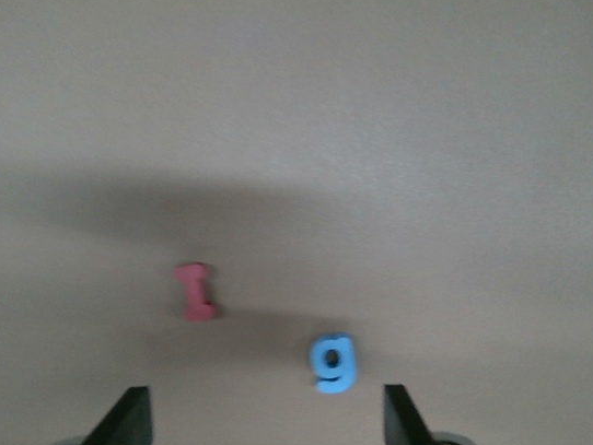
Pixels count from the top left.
What's the as-the-crow-flies distance from pixel (201, 336) to pixel (407, 235) in centimetres?
13.2
How far into the scene is pixel (426, 350), counting from the camera in centimetres?
25.1
Calculate the distance from pixel (533, 220) to pixel (426, 350). (Unit: centimetres)
9.9
What's the distance between pixel (471, 147) and pixel (298, 247) in centimetres?
11.4
What's the depth of pixel (298, 247) in this frame in centimetres?
24.1
How far does pixel (533, 220) lie from the point of view of this shot in centimetres?
24.8
From the viewpoint of this shot, is pixel (407, 235) under 50cm away?
Yes.
